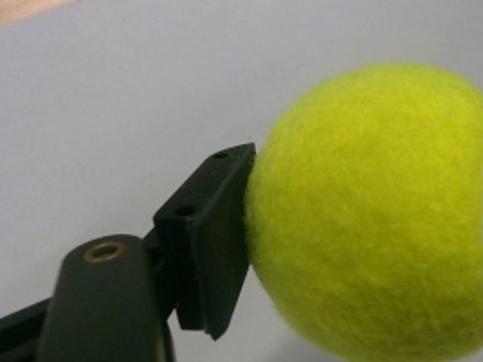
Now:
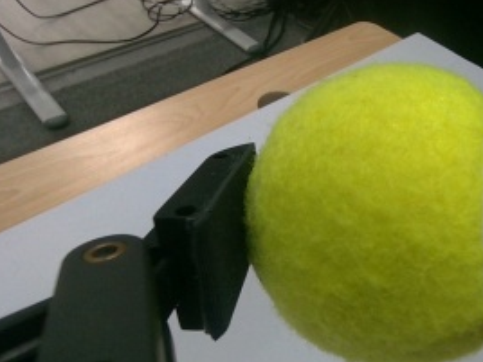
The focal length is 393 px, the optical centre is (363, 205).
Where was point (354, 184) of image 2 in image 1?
moved
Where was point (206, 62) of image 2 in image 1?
out of view
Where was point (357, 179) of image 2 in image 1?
moved
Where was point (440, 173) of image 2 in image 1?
moved
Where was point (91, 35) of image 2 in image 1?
out of view
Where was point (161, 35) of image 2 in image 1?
out of view
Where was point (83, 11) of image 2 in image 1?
out of view
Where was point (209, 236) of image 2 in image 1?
on the gripper
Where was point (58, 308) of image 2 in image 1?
on the gripper
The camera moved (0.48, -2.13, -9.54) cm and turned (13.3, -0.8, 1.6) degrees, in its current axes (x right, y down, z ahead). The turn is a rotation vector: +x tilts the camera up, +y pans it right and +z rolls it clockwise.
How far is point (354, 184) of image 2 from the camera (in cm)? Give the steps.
Match in image 1: it moved, so can't triangulate
Depth by eye: about 7.3 cm
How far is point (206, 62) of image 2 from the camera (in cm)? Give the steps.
Match in image 1: out of view, so can't triangulate
Depth by eye: about 163.9 cm
